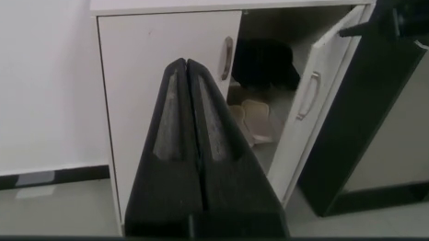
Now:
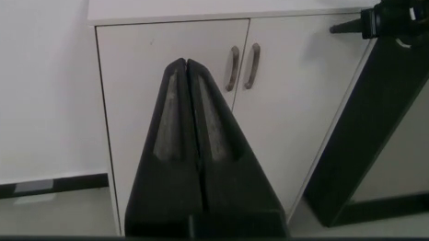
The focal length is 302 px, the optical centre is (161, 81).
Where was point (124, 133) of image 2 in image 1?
[124, 121]
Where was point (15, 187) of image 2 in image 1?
[17, 178]
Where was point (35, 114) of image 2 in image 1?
[38, 106]
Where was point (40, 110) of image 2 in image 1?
[42, 103]
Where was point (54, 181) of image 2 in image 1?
[56, 173]
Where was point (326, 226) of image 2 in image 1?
[320, 216]
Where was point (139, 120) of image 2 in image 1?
[138, 108]
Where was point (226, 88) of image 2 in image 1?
[221, 78]
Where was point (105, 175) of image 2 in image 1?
[106, 167]
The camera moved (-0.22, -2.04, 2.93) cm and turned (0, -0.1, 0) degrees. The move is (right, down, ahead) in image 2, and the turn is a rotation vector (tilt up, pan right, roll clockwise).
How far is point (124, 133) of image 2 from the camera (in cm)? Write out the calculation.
Match in image 1: (124, 121)
Lens distortion: small
Without the rotation = (124, 121) rotated by (0, 0.1, 0) degrees = (125, 121)
Parallax in y = 121 - 133 = -12 px
Pixels from centre = 121 - 81 = 40 px
Depth = (focal length * move down - pixels from centre * move ahead) / parallax = (302 * (-2.04) - 40 * 2.93) / (-12) = (-616.08 - 117.2) / (-12) = -733.28 / (-12) = 61.1 cm
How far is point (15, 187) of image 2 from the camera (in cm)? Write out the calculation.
Match in image 1: (17, 178)
Lens distortion: small
Without the rotation = (17, 178) rotated by (0, 0.1, 0) degrees = (18, 178)
Parallax in y = 178 - 187 = -9 px, too small to triangulate
Estimated depth ≈ 103.8 cm
